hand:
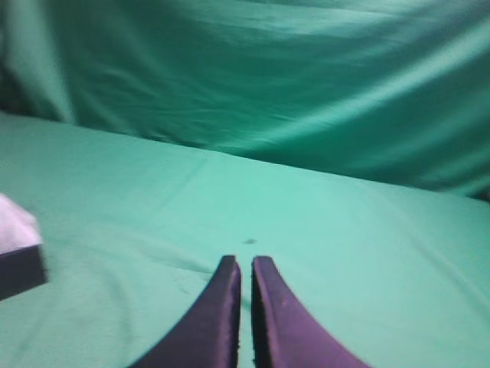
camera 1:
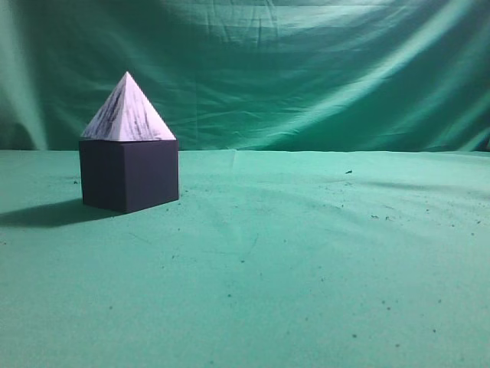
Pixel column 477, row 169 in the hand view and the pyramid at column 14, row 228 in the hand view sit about 69.0 centimeters from each other.
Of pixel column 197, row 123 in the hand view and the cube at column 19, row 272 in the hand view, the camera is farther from pixel column 197, row 123 in the hand view.
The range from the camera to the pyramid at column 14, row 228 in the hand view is 41.6 centimeters.
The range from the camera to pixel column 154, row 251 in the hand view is 50.8 centimeters.
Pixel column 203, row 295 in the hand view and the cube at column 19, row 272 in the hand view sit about 41.4 centimeters from each other.
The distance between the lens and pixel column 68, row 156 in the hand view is 74.3 centimeters.
